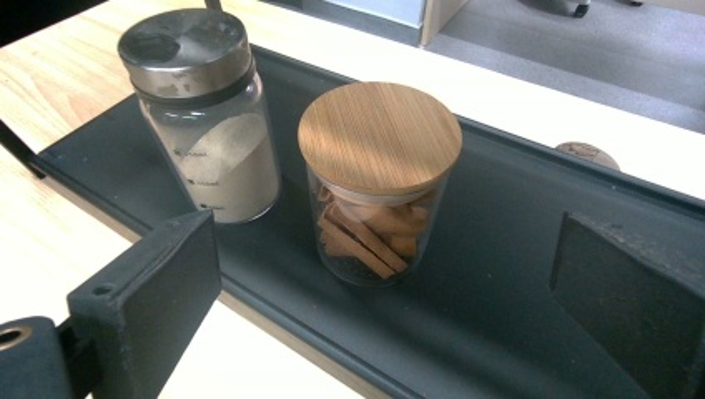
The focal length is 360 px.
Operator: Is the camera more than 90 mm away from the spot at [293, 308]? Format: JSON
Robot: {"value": true}
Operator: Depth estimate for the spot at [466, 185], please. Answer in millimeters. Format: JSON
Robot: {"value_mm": 238}
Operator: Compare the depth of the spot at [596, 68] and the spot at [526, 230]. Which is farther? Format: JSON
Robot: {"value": "spot at [596, 68]"}
